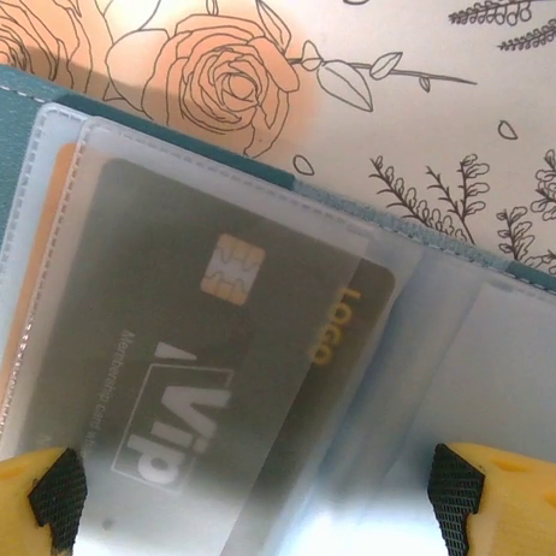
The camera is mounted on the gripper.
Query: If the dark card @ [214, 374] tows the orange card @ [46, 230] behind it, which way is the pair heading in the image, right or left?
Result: Right
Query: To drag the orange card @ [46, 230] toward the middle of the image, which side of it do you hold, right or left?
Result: Right
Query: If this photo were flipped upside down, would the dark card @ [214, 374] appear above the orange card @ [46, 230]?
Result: Yes
